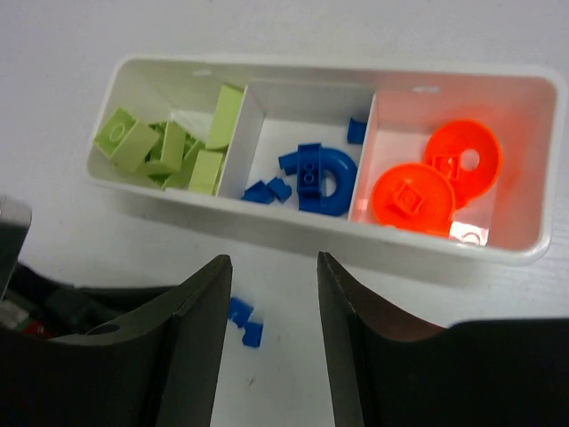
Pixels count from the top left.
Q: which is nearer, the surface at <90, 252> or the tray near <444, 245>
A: The tray near <444, 245>
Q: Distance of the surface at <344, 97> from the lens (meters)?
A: 0.222 meters
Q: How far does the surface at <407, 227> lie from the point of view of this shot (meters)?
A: 0.209 meters
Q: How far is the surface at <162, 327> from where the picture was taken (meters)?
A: 0.074 meters
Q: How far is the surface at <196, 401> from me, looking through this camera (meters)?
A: 0.087 meters
